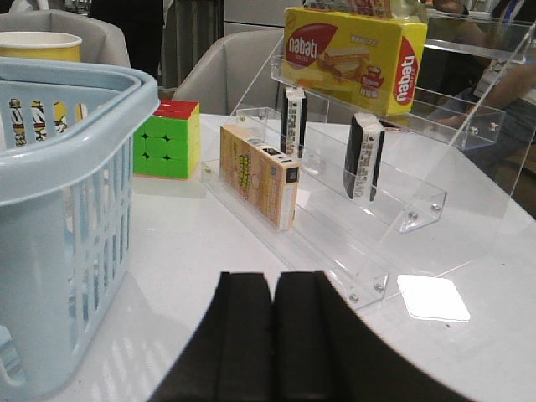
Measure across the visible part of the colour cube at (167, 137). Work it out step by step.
True size ≈ 11.2 cm
Endpoints: (165, 176), (169, 101)
Apparent size = √((169 - 165)² + (176 - 101)²) = 75 px
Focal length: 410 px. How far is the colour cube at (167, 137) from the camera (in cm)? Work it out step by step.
Depth = focal length × true size / apparent size = 410 × 11.2 / 75 = 61.2 cm
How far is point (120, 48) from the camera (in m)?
1.009
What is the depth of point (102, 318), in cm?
33.8
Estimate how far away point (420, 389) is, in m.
0.068
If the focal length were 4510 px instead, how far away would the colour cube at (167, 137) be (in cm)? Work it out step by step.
Depth = focal length × true size / apparent size = 4510 × 11.2 / 75 = 673.5 cm
